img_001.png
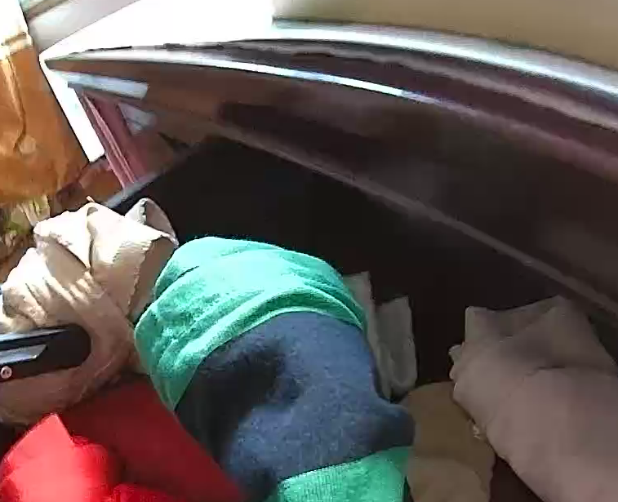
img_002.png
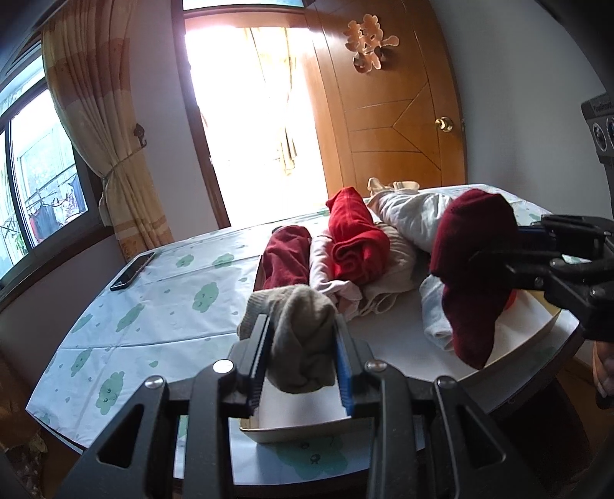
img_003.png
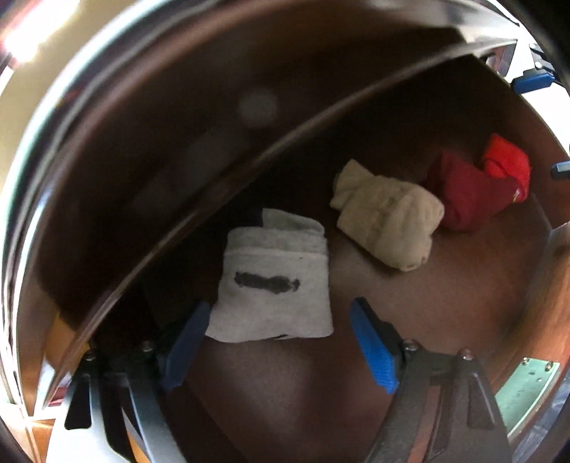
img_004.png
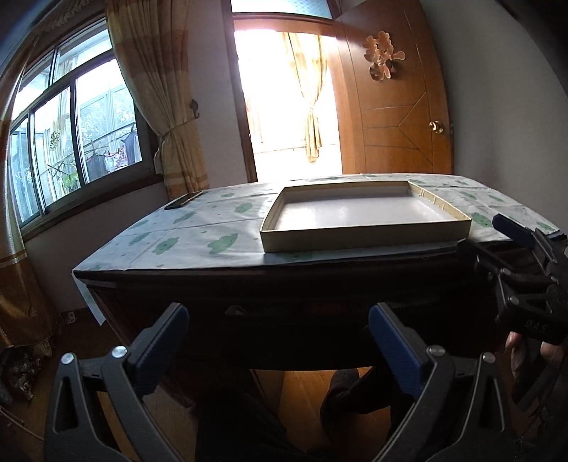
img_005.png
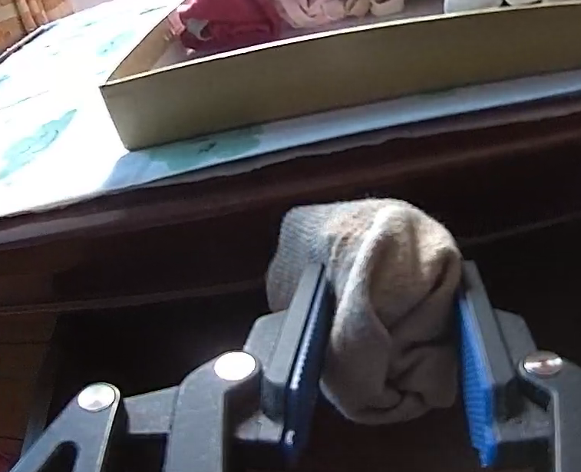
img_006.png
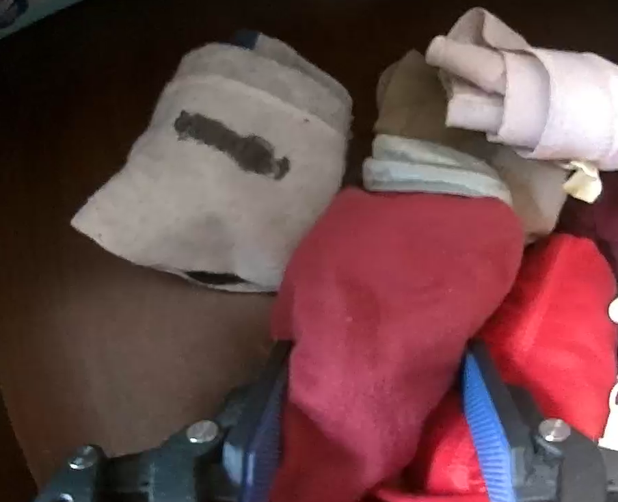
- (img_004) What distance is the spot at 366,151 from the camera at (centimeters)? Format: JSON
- {"answer_cm": 123.7}
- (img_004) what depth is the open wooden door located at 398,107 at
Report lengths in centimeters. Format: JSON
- {"answer_cm": 87.5}
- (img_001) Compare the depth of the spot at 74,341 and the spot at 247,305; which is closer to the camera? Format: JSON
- {"answer": "spot at 247,305"}
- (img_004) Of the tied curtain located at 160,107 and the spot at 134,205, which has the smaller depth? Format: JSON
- {"answer": "tied curtain located at 160,107"}
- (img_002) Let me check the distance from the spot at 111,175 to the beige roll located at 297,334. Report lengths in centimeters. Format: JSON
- {"answer_cm": 113.6}
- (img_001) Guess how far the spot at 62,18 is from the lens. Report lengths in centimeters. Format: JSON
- {"answer_cm": 170.1}
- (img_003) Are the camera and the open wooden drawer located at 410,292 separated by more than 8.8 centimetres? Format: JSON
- {"answer": true}
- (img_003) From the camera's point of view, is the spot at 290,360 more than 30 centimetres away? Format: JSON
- {"answer": false}
